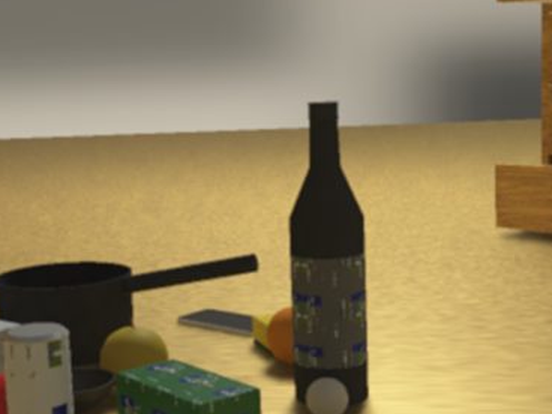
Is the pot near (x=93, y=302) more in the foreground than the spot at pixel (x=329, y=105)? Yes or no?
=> no
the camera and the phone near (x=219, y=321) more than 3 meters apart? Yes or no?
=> no
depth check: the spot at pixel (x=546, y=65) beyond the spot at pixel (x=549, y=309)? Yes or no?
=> yes
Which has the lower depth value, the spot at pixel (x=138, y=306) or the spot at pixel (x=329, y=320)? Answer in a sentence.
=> Measured from the camera, the closer of the spot at pixel (x=138, y=306) and the spot at pixel (x=329, y=320) is the spot at pixel (x=329, y=320).
